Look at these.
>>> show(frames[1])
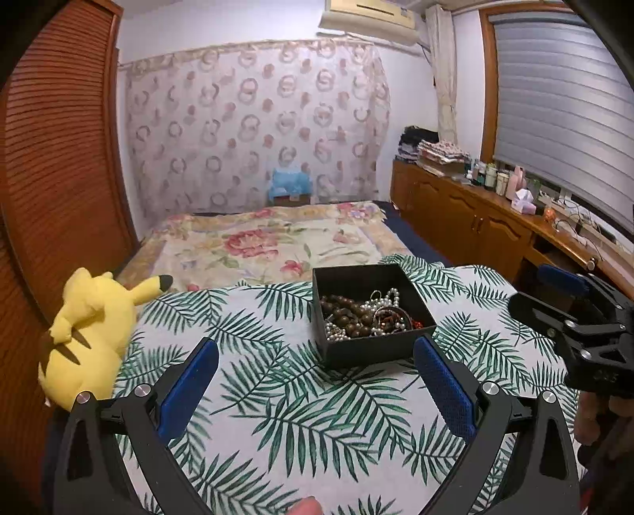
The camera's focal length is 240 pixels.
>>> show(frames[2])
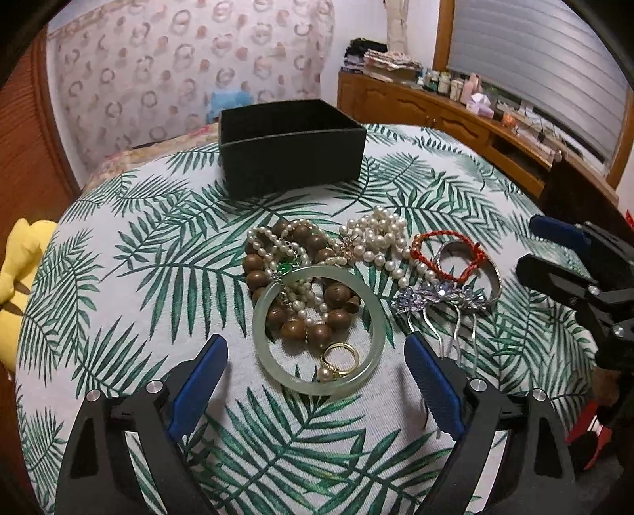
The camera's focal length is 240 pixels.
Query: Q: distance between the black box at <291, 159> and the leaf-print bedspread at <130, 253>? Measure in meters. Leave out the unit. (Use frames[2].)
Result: 0.161
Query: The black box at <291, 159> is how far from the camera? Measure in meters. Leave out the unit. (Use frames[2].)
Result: 0.190
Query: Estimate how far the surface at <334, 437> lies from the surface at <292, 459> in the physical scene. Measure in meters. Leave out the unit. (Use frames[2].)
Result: 0.024
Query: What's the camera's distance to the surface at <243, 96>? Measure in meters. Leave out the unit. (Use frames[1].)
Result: 1.538
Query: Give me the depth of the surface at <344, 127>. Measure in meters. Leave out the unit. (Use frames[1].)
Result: 1.846
